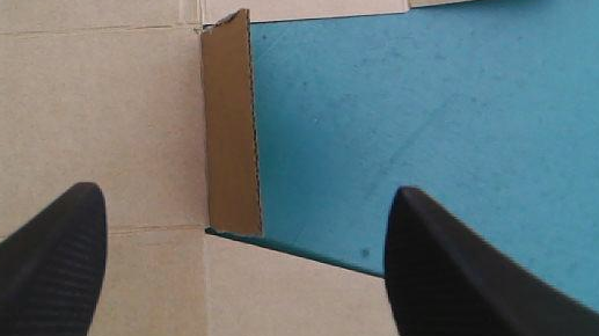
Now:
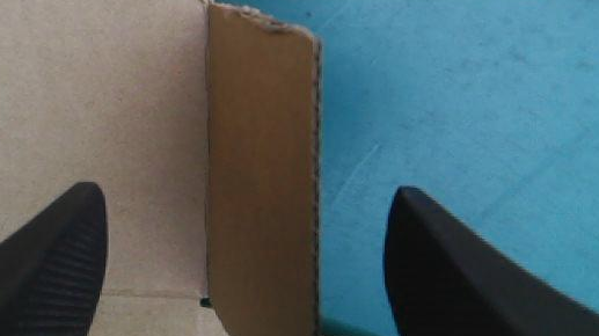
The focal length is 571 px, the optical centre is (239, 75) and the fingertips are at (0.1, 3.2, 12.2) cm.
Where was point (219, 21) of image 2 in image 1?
[207, 38]
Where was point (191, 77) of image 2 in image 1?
[192, 79]
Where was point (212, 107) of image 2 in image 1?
[206, 94]
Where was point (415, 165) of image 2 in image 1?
[342, 130]
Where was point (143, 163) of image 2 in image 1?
[163, 138]
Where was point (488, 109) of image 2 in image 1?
[383, 89]
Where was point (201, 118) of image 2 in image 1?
[199, 105]
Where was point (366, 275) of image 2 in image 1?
[317, 210]
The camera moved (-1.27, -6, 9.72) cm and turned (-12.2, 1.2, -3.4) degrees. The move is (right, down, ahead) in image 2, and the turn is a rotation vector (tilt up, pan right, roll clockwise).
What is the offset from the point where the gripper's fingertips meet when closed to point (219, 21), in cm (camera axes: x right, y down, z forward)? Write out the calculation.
In image 1: (207, 38)
Lens distortion: small
Without the rotation = (207, 38) rotated by (12.2, -1.2, 3.4) degrees = (200, -90)
Parallax in y = -90 - 21 = -111 px
Pixels from centre = -90 - 75 = -165 px
Depth = (focal length * move down - pixels from centre * move ahead) / parallax = (571 * (-6) - (-165) * 9.72) / (-111) = (-3426 - (-1603.8)) / (-111) = -1822.2 / (-111) = 16.4 cm
Right of the camera = (x - centre x) * depth / focal length = (219 - 239) * 16.4 / 571 = -0.6 cm
Down from the camera = (y - centre y) * depth / focal length = (21 - 75) * 16.4 / 571 = -1.6 cm
Offset = (right, down, depth) - fingertips = (-0.6, -1.6, 16.4) - (0.1, 3.2, 12.2) = (-0.7, -4.8, 4.2) cm
Between the fingers? no
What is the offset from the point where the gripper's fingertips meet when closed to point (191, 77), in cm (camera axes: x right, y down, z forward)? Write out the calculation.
In image 1: (192, 79)
Lens distortion: small
Without the rotation = (192, 79) rotated by (12.2, -1.2, 3.4) degrees = (182, -48)
Parallax in y = -48 - 77 = -125 px
Pixels from centre = -48 - 75 = -123 px
Depth = (focal length * move down - pixels from centre * move ahead) / parallax = (571 * (-6) - (-123) * 9.72) / (-125) = (-3426 - (-1195.56)) / (-125) = -2230.44 / (-125) = 17.8 cm
Right of the camera = (x - centre x) * depth / focal length = (191 - 239) * 17.8 / 571 = -1.5 cm
Down from the camera = (y - centre y) * depth / focal length = (77 - 75) * 17.8 / 571 = 0.1 cm
Offset = (right, down, depth) - fingertips = (-1.5, 0.1, 17.8) - (0.1, 3.2, 12.2) = (-1.6, -3.1, 5.6) cm
Between the fingers? no
